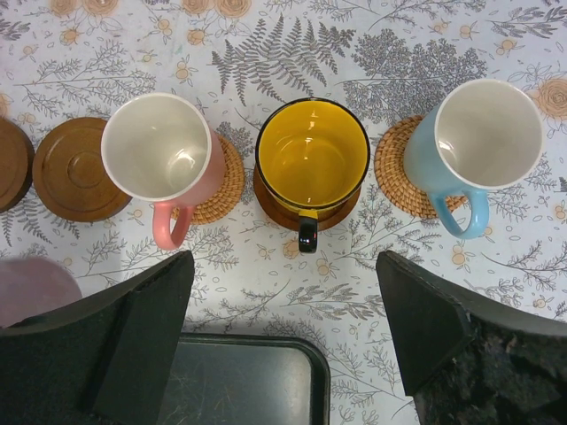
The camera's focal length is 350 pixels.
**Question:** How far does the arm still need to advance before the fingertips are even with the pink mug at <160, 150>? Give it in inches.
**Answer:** Approx. 6.9 inches.

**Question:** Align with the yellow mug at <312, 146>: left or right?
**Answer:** Right.

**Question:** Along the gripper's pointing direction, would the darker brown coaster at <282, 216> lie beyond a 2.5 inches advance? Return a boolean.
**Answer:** True

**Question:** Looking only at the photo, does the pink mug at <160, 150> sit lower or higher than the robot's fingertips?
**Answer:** Higher.

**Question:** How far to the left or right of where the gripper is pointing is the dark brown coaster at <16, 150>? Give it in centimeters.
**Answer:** Left: 28.0 centimeters.

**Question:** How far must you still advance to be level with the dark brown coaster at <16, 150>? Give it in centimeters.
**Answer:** Approx. 19.8 centimeters.

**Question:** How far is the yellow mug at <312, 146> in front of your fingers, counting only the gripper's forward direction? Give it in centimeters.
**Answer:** Approx. 19.8 centimeters.

